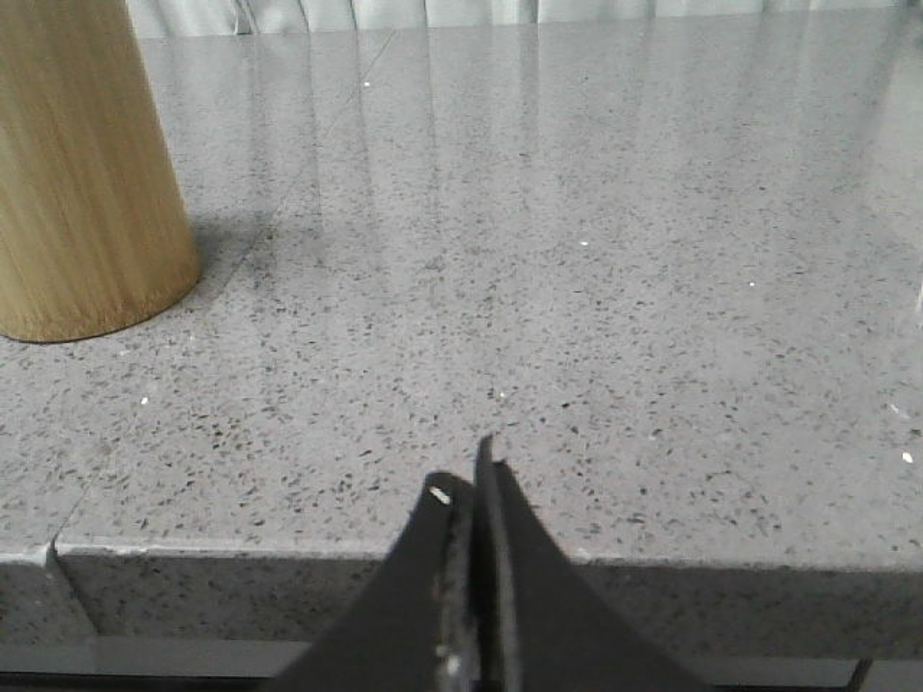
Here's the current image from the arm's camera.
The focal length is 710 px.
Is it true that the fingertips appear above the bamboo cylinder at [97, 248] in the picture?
No.

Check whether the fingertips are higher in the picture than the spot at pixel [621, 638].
Yes.

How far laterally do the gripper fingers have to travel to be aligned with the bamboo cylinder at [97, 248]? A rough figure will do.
Probably 13 cm left.

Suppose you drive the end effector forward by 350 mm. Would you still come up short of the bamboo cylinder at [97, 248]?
no

